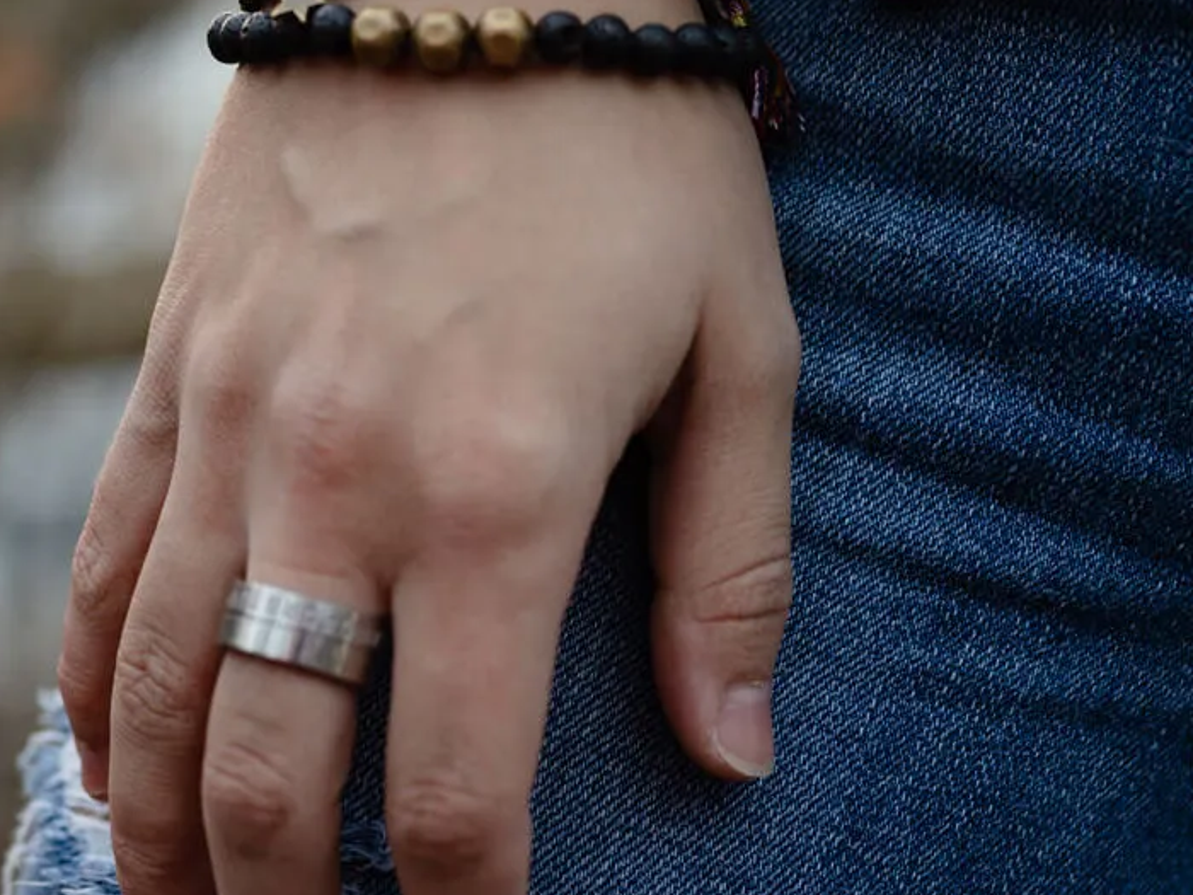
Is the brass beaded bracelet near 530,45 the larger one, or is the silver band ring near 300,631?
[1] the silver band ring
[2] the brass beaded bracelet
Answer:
[2]
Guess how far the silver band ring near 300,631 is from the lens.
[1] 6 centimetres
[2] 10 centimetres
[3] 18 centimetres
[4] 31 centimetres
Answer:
[4]
